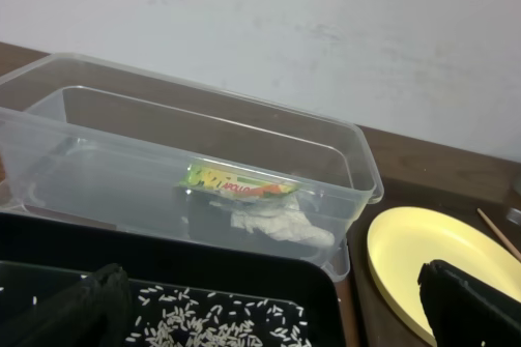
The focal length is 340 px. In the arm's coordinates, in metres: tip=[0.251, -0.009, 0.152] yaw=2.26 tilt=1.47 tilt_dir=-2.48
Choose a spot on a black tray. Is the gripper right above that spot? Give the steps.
Black tray: at (23, 254)
Going straight down, the gripper lands: below the image
Error right in the image ≈ -0.148 m
Error up in the image ≈ 0.106 m
Image right, in the arm's axes = (cos(yaw), sin(yaw)) = (cos(2.26), sin(2.26)) = (-0.636, 0.772)
Image up, in the arm's axes = (-sin(yaw), cos(yaw)) = (-0.772, -0.636)
Move = error right × image right + error up × image up = -0.148 × (-0.636, 0.772) + 0.106 × (-0.772, -0.636) = (0.012, -0.182) m
New position = tip + move = (0.251, -0.009) + (0.012, -0.182) = (0.263, -0.191) m
Distance to move = √(0.012² + (-0.182)²) = 0.182 m
Lined up (within 0.02 m)? 0.182 ≥ 0.02, so no
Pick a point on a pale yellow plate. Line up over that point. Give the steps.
Pale yellow plate: at (416, 236)
Going straight down, the gripper lands: below the image
Error right in the image ≈ 0.210 m
Error up in the image ≈ 0.217 m
Image right, in the arm's axes = (cos(yaw), sin(yaw)) = (cos(2.26), sin(2.26)) = (-0.636, 0.772)
Image up, in the arm's axes = (-sin(yaw), cos(yaw)) = (-0.772, -0.636)
Move = error right × image right + error up × image up = 0.210 × (-0.636, 0.772) + 0.217 × (-0.772, -0.636) = (-0.301, 0.024) m
New position = tip + move = (0.251, -0.009) + (-0.301, 0.024) = (-0.050, 0.015) m
Distance to move = √((-0.301)² + 0.024²) = 0.302 m
Lined up to begin with (within 0.02 m)? 0.302 ≥ 0.02, so no
